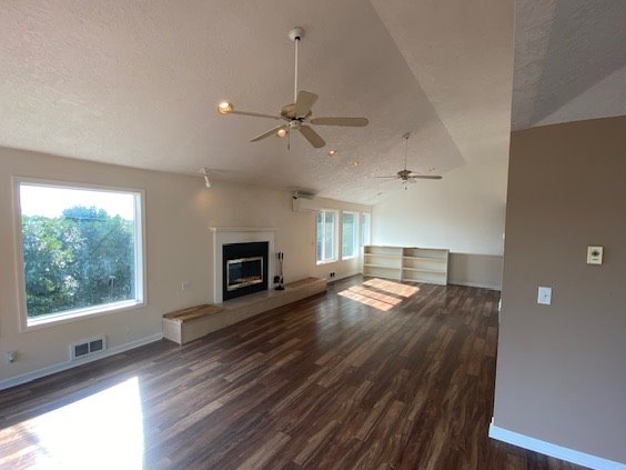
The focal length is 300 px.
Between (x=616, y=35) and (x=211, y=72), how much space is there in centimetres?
262

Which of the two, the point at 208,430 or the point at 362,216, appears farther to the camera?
the point at 362,216

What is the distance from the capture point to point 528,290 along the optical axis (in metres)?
2.29

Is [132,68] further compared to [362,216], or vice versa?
[362,216]

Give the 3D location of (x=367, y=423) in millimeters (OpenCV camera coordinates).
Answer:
(464, 1594, 2486)

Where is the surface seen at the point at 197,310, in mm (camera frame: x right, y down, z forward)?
(-1785, 1166, 4572)

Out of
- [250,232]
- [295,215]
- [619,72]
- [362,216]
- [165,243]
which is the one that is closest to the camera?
[619,72]

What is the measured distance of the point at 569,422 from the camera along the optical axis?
2154 mm

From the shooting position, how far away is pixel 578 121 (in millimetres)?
2108

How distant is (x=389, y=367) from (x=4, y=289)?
13.6 feet

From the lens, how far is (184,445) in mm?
2197

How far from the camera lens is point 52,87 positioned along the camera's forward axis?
2.33 m

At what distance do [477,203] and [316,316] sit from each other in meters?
5.47

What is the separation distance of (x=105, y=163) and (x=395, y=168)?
537 cm

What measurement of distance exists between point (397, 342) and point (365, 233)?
5730 mm

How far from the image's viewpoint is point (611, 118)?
79.6 inches

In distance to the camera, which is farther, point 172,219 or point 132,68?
point 172,219

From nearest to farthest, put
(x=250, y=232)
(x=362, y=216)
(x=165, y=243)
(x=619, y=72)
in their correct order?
(x=619, y=72) → (x=165, y=243) → (x=250, y=232) → (x=362, y=216)

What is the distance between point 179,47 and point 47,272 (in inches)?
113

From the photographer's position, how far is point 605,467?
2042 millimetres

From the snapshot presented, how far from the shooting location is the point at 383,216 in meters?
9.44

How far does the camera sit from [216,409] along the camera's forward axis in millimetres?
2632

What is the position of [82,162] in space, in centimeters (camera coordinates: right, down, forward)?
(-266, -83, 347)
